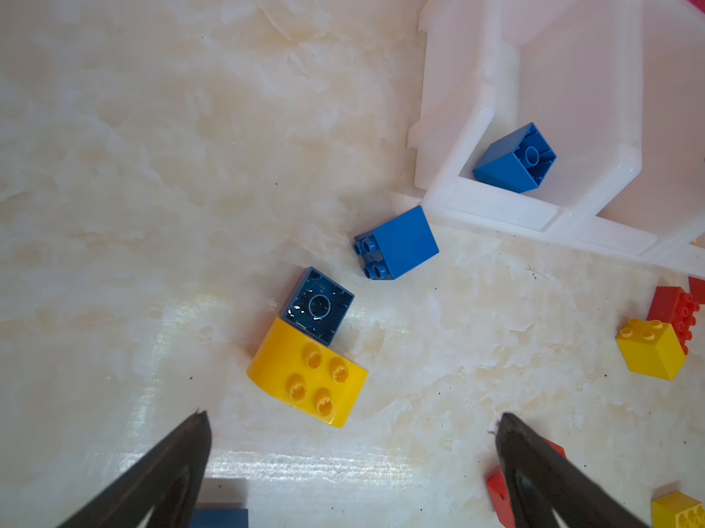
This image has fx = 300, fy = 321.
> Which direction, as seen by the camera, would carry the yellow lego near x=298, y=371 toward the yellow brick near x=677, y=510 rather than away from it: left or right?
right
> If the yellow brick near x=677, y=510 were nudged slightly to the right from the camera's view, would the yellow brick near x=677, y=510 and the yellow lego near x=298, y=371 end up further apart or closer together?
further apart
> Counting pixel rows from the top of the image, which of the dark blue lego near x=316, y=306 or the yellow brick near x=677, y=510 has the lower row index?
the dark blue lego
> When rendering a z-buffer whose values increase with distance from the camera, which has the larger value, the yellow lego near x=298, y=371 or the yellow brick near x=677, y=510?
the yellow brick
